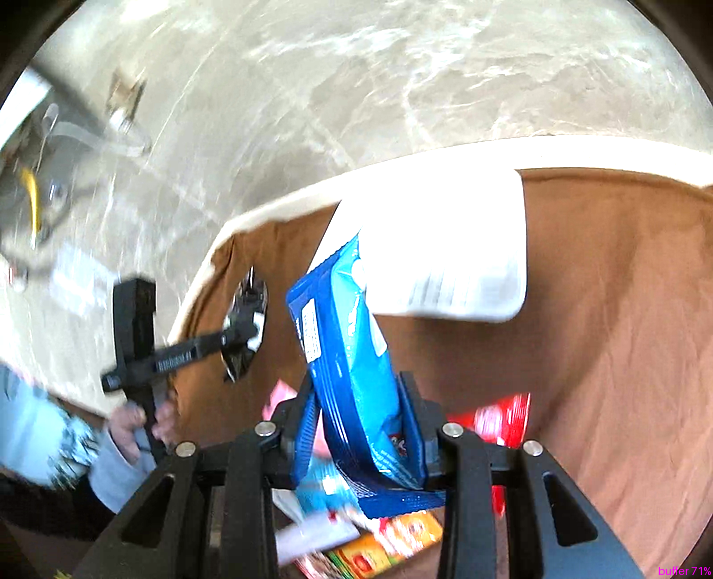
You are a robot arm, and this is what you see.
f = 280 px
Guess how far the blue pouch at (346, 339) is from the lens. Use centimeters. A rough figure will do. about 9 centimetres
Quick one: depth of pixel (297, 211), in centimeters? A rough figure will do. about 51 centimetres
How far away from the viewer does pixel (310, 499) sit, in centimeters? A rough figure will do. about 22 centimetres
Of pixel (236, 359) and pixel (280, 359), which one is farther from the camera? pixel (280, 359)
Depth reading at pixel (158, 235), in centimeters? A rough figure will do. about 53 centimetres
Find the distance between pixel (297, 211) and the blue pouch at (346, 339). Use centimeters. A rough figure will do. about 48 centimetres
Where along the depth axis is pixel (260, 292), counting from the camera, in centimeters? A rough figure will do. about 28 centimetres
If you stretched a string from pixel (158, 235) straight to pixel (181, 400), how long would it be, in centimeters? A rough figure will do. about 41 centimetres
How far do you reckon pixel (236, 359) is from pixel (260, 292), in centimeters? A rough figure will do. about 8 centimetres
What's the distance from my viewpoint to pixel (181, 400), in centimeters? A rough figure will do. about 53 centimetres
